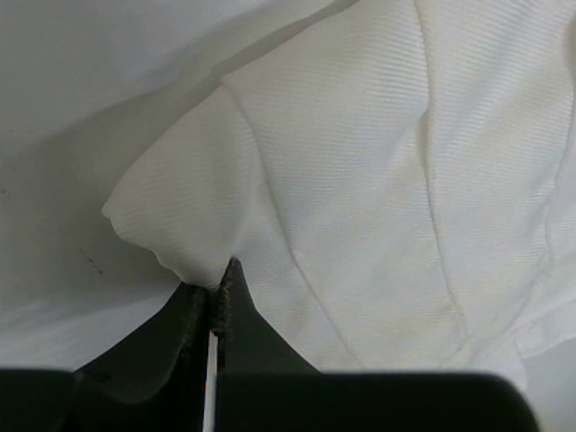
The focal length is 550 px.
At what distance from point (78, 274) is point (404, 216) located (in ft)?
0.301

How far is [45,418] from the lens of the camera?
0.103 feet

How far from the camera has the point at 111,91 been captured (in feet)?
0.361

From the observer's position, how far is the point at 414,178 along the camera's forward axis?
0.155m

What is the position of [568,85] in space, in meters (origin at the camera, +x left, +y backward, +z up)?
(-0.078, -0.159, 0.036)

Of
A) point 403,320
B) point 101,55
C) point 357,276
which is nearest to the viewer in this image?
point 101,55

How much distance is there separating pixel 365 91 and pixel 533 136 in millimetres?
64

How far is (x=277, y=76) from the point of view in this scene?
4.78 inches

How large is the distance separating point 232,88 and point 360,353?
4.56 inches

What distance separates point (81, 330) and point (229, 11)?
8.9 cm

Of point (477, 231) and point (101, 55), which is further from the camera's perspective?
point (477, 231)

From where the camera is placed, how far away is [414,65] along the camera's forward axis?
0.426 ft

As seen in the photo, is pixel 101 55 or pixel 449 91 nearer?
pixel 101 55

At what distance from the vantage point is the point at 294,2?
11.9cm

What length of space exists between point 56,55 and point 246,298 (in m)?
0.061

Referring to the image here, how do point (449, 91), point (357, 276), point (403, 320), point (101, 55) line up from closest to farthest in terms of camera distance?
1. point (101, 55)
2. point (449, 91)
3. point (357, 276)
4. point (403, 320)

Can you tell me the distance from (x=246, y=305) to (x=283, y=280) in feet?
0.159

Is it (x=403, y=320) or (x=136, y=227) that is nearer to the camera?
(x=136, y=227)

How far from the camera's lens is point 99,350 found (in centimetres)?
14.7

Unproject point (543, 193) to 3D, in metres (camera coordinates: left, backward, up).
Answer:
(-0.082, -0.184, 0.007)

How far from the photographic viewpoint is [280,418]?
0.033 metres

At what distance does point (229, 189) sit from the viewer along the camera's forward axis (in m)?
0.127

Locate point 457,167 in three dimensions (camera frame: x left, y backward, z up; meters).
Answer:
(-0.047, -0.159, 0.014)
